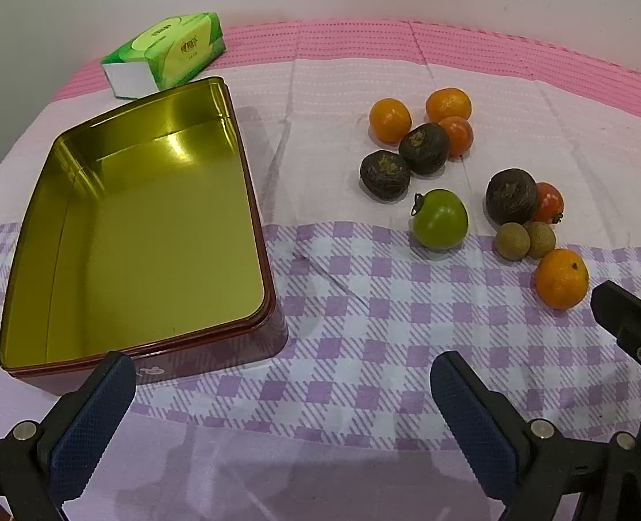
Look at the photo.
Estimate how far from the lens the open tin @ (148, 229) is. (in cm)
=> 24.1 centimeters
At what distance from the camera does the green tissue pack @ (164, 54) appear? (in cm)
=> 31.0 centimeters
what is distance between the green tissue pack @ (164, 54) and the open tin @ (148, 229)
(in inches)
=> 8.5 inches
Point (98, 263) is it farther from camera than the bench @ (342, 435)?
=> Yes
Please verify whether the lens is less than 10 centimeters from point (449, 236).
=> No
